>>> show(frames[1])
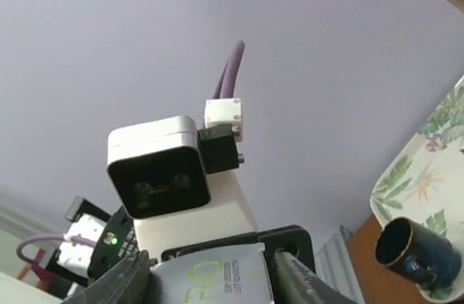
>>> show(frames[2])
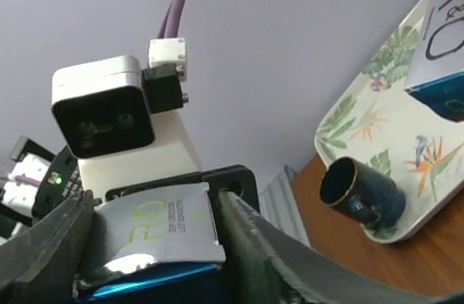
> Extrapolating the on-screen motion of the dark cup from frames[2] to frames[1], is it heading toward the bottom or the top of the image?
the bottom
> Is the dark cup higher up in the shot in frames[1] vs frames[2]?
no
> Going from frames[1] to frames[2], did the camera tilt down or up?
down
